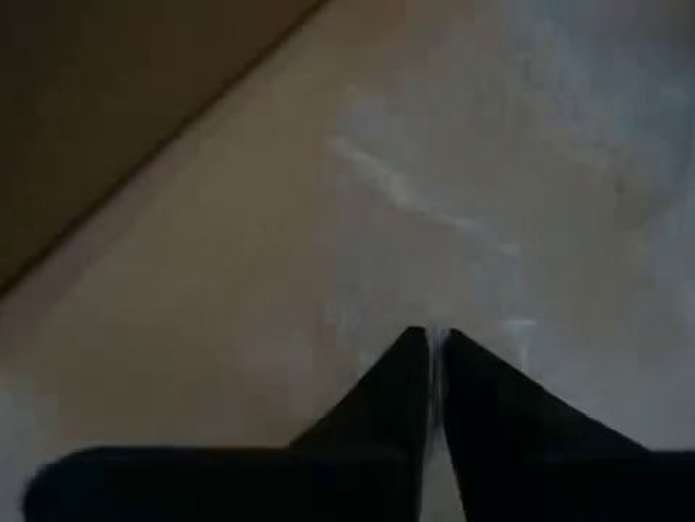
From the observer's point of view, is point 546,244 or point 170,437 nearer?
point 170,437

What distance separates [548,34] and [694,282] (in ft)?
0.399

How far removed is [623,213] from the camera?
16.8cm

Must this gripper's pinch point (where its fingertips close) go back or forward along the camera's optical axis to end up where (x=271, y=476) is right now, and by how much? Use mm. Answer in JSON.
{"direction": "back", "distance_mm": 74}

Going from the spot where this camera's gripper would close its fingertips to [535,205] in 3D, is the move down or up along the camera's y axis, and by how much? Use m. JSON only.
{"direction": "up", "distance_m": 0.040}

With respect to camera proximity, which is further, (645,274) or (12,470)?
(645,274)

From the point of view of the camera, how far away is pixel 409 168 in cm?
16.5

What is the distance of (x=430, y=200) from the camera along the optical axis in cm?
16.1

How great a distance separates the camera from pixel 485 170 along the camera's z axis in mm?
169

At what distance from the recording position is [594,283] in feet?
0.510

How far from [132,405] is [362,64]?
0.140m

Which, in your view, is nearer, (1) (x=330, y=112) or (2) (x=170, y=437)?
(2) (x=170, y=437)

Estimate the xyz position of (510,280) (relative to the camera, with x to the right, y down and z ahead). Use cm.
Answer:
(5.5, 0.7, 15.3)

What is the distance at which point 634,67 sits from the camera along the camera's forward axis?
0.200 metres

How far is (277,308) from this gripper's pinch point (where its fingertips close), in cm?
5.0

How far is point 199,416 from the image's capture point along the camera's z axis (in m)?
0.126

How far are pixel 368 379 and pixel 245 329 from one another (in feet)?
0.224

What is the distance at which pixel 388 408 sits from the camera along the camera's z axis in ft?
0.216

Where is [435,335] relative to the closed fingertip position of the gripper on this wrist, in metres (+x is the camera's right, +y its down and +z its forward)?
(0.008, 0.003, 0.034)

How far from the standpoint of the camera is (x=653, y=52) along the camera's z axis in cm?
20.5

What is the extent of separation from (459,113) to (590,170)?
0.055 m

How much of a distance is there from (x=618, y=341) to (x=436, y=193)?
7.9 centimetres

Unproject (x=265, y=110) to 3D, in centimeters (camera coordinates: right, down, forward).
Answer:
(-2.8, -5.2, 16.7)

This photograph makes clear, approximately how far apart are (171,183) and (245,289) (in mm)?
42

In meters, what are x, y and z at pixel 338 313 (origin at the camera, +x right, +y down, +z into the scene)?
(-0.003, 0.016, 0.142)
